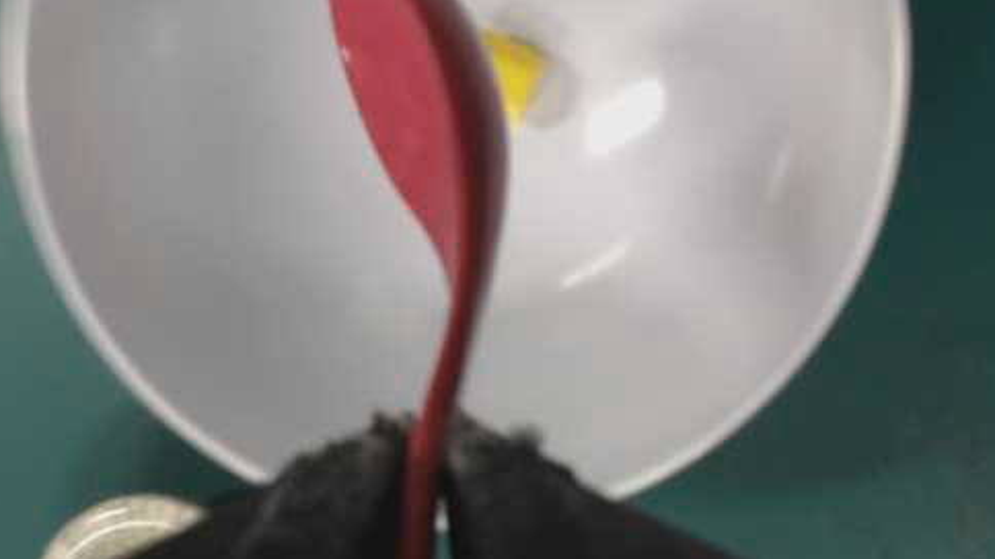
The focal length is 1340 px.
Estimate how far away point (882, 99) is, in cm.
21.4
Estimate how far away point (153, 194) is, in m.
0.26
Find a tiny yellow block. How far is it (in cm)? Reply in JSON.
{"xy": [517, 70], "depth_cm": 26.9}
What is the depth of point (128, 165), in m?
0.26
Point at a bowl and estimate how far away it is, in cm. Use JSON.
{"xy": [134, 190], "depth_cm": 26.0}
